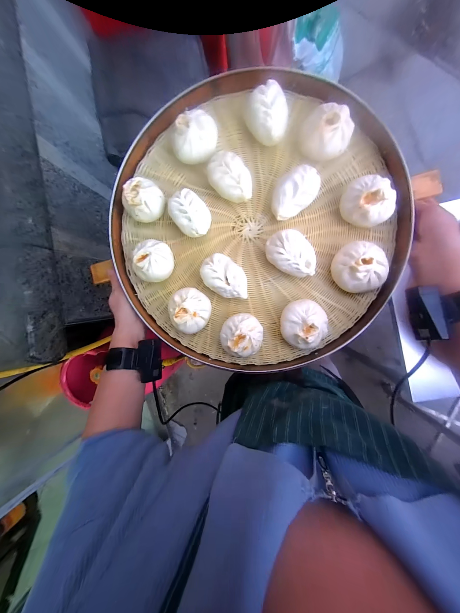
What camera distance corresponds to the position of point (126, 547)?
150 mm

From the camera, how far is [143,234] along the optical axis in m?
0.387

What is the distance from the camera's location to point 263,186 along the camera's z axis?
0.358m

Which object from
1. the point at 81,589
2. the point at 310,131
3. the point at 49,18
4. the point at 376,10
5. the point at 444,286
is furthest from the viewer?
the point at 376,10

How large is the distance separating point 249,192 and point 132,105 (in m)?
0.651

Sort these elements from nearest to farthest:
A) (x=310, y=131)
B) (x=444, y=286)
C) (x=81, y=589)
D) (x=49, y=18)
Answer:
(x=81, y=589), (x=444, y=286), (x=310, y=131), (x=49, y=18)

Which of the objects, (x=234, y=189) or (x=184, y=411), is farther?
(x=184, y=411)

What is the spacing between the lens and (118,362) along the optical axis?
1.116ft

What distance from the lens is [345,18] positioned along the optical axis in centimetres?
117.3

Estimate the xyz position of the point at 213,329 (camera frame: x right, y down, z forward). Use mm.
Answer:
(-31, 42, 378)

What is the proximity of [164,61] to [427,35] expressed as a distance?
158.6cm

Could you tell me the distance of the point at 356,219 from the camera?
31.9cm

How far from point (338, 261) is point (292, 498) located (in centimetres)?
30.3

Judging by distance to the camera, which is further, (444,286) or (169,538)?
(444,286)

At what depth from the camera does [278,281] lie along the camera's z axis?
1.178 ft

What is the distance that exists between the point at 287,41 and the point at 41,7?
35.78 inches

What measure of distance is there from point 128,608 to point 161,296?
13.31 inches

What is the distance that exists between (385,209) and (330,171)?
112 mm

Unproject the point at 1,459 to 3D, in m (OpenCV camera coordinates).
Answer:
(-1.197, 0.798, 1.066)

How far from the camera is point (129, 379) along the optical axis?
0.334 m

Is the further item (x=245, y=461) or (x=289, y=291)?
(x=289, y=291)

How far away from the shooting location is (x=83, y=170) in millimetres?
610

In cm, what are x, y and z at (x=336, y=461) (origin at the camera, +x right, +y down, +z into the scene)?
(9.4, 13.7, 17.9)
